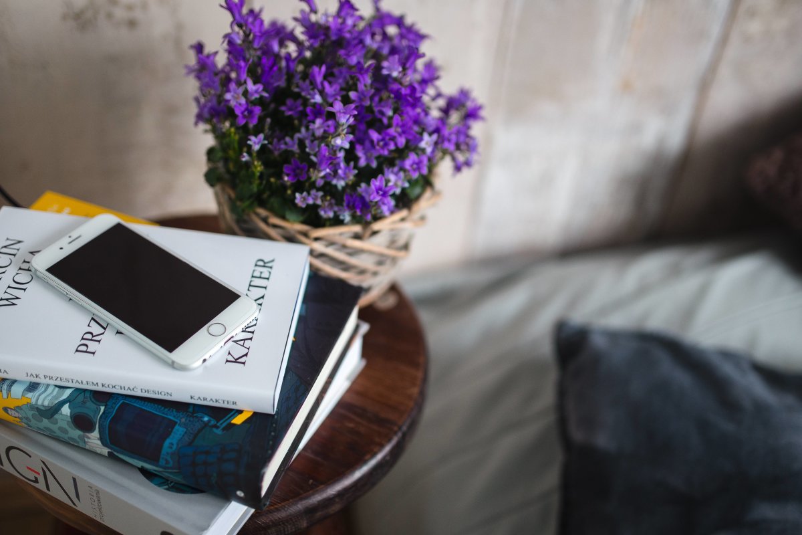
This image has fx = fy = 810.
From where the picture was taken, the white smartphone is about 53.2 centimeters away.
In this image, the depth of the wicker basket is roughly 57.4 centimeters.
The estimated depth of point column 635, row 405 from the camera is 69.8 centimeters.
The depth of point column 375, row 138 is 54.7 centimeters.
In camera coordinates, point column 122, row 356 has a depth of 49.6 centimeters.
